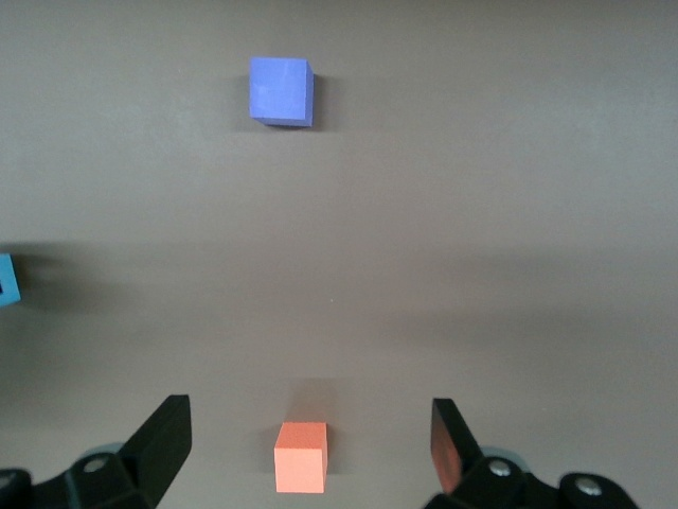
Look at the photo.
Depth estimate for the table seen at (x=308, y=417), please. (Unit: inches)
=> 22.1 in
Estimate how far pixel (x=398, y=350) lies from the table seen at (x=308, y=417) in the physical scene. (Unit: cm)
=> 15.7 cm
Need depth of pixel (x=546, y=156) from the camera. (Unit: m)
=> 0.485 m
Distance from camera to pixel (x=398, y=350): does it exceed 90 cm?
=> No
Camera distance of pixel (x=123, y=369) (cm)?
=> 56.0 cm
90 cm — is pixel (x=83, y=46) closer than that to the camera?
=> Yes
